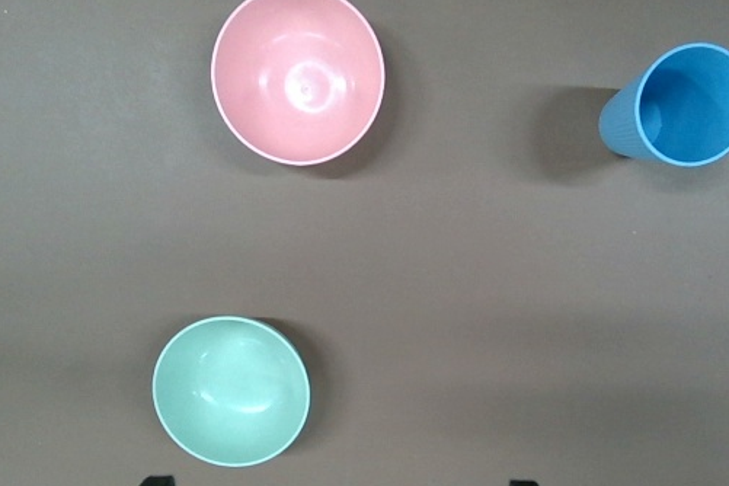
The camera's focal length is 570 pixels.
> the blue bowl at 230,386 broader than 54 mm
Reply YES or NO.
YES
